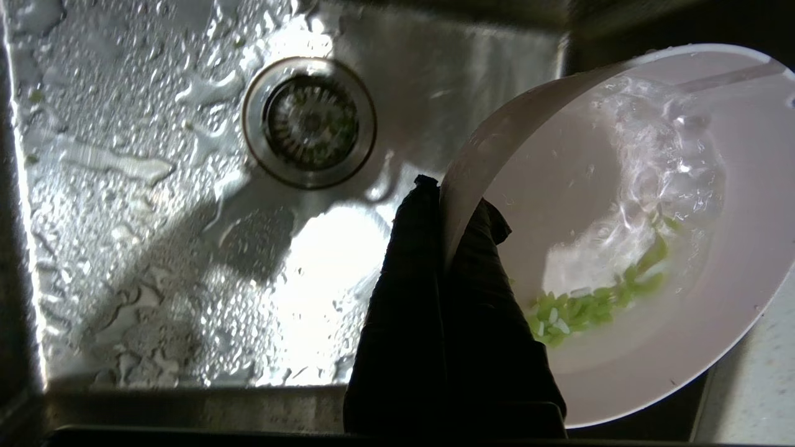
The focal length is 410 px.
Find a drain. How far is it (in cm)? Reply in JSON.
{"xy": [307, 106], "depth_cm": 36.1}
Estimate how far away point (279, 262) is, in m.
0.39
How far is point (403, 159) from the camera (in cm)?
38.7
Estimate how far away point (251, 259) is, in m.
0.39
